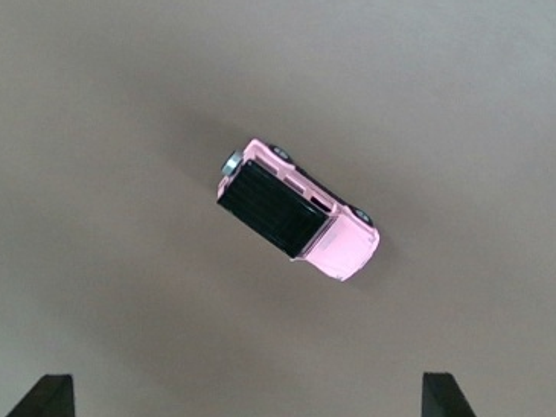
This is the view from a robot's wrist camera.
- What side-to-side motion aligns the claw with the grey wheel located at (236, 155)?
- left: 27 millimeters
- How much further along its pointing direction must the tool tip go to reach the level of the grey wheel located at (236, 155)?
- 279 millimeters
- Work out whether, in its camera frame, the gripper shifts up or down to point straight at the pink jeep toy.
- up
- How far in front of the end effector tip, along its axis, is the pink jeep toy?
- 252 millimeters
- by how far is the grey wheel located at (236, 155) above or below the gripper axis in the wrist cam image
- up: 42 millimeters
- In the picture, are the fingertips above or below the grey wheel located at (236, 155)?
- below
